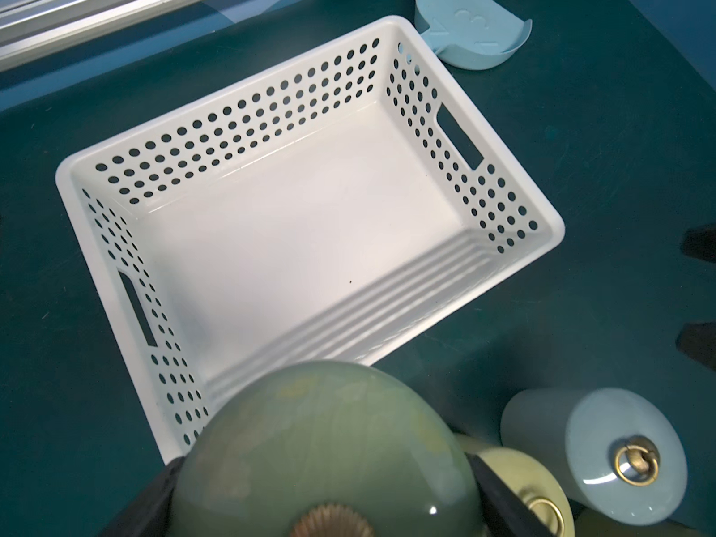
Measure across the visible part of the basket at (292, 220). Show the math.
True size ≈ 33.4 cm
Edges: (107, 314), (493, 131)
Apparent size = √((493 - 107)² + (314 - 131)²) = 427 px
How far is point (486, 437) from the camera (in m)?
0.279
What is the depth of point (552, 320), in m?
0.306
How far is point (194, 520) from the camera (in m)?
0.067
